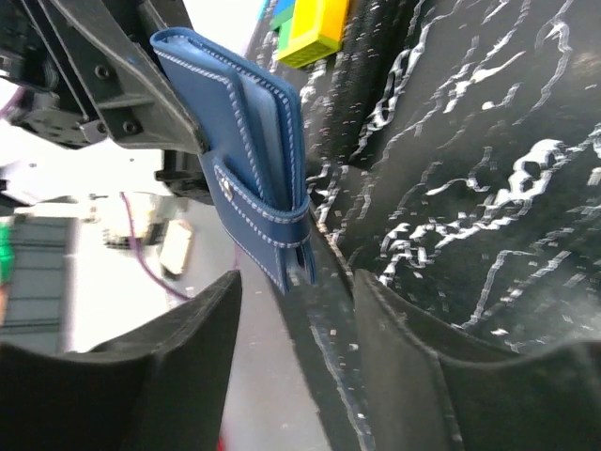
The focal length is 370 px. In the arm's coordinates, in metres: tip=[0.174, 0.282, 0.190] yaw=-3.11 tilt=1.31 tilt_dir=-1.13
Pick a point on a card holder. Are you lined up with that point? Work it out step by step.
Card holder: pixel (247, 110)
Where the gripper would land if lowered vertically: (516, 291)
Gap right in the image: about 0.029 m, ignoring height (the point only appears left of the landing spot because of the viewpoint)
Gap up in the image: about 0.049 m
Image right, in the arm's axes = (cos(yaw), sin(yaw)) = (cos(-3.11), sin(-3.11)) = (-1.000, -0.032)
Image up, in the arm's axes = (-sin(yaw), cos(yaw)) = (0.032, -1.000)
Move = gap right * image right + gap up * image up = 0.029 * (-1.000, -0.032) + 0.049 * (0.032, -1.000) = (-0.027, -0.050) m
Goal = tip + move = (0.174, 0.282) + (-0.027, -0.050) = (0.147, 0.232) m
Distance to move = sqrt((-0.027)^2 + (-0.050)^2) = 0.057 m
Lined up (within 0.02 m)? 0.057 >= 0.02, so no
